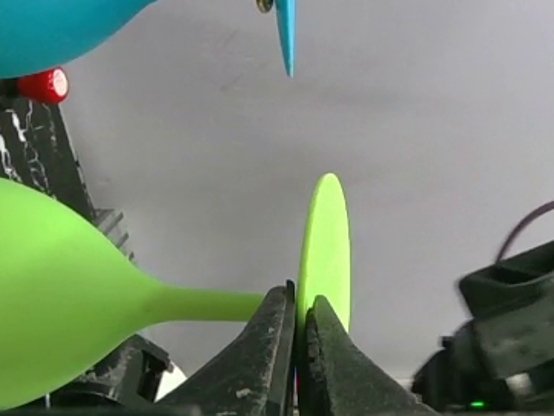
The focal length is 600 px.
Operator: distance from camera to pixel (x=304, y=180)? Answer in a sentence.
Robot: From the viewpoint of this photo, pixel (x=304, y=180) is 71.9 centimetres away.
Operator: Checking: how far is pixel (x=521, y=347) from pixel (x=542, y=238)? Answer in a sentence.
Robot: Taking depth into account, pixel (x=521, y=347) and pixel (x=542, y=238) are 42.6 centimetres apart.
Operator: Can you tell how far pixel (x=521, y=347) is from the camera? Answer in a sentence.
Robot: The distance between the lens and pixel (x=521, y=347) is 32.5 centimetres.
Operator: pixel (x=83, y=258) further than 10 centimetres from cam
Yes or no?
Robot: Yes
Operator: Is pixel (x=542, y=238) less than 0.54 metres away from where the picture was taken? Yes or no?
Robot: No
